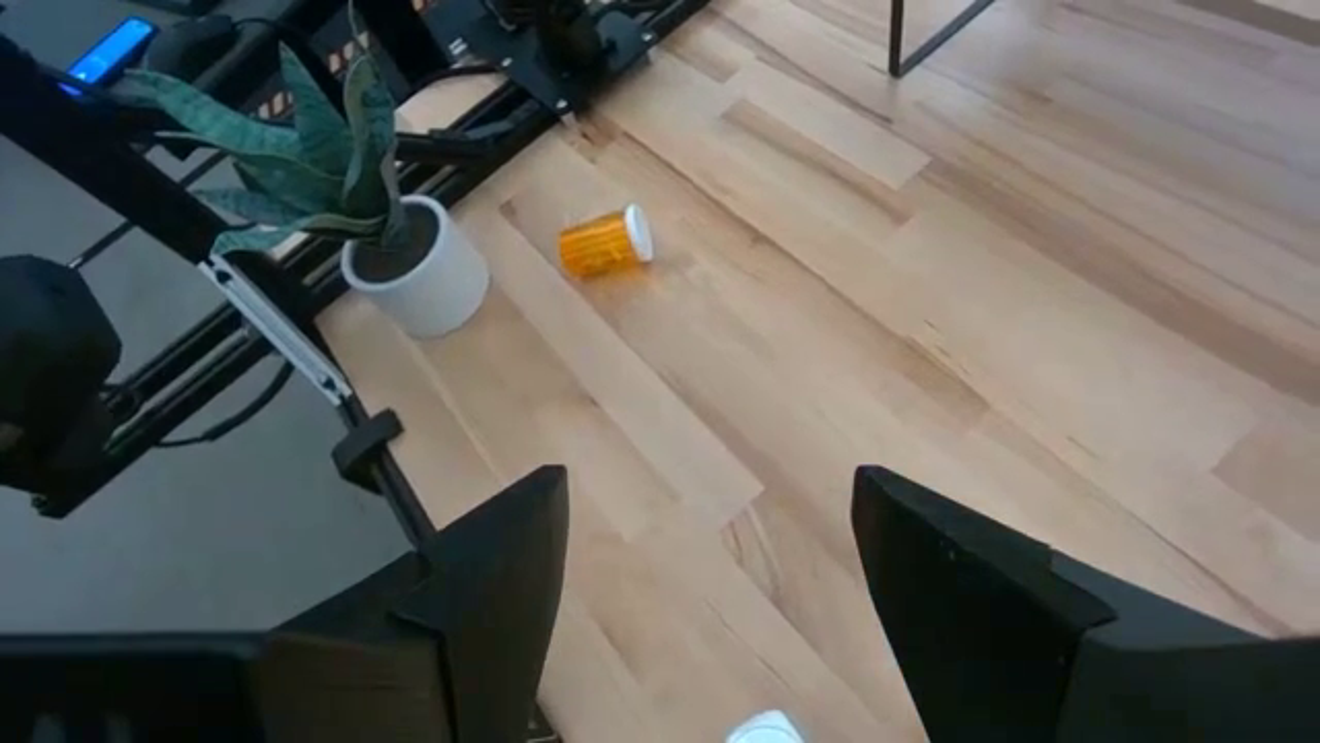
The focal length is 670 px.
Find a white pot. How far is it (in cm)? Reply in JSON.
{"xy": [434, 296], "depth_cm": 53.7}
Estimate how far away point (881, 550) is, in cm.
9.5
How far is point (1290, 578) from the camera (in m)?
0.340
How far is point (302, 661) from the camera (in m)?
0.039
